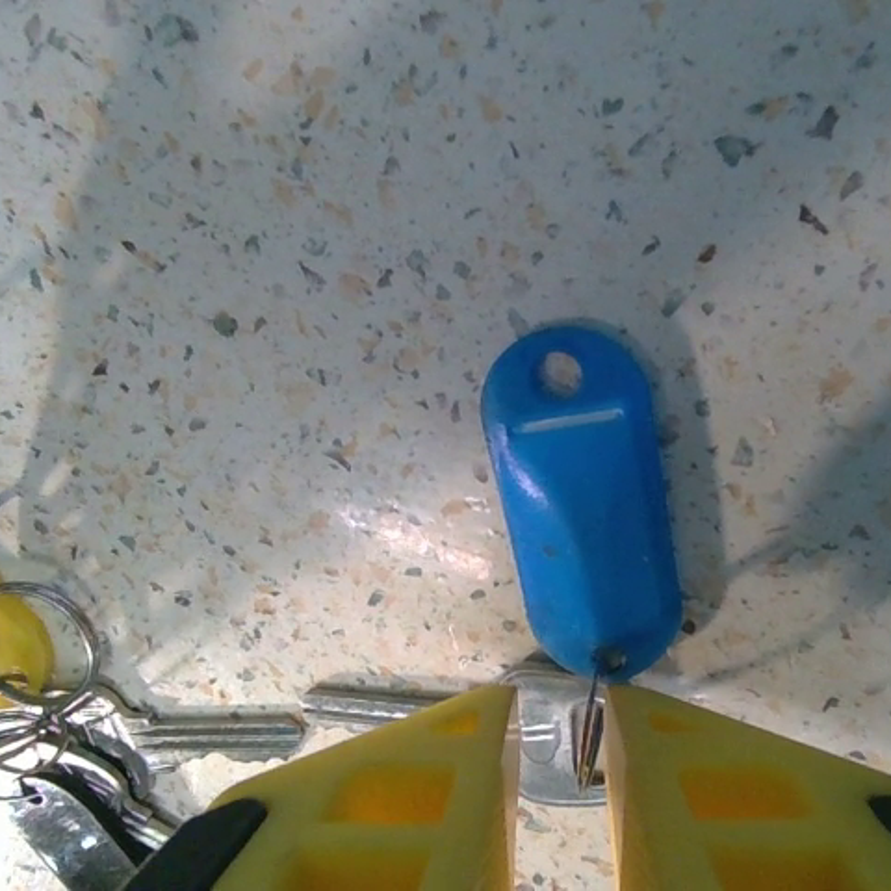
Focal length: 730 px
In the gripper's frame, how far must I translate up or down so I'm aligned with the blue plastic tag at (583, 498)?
up by 26 millimetres
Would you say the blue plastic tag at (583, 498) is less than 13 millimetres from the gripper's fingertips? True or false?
false
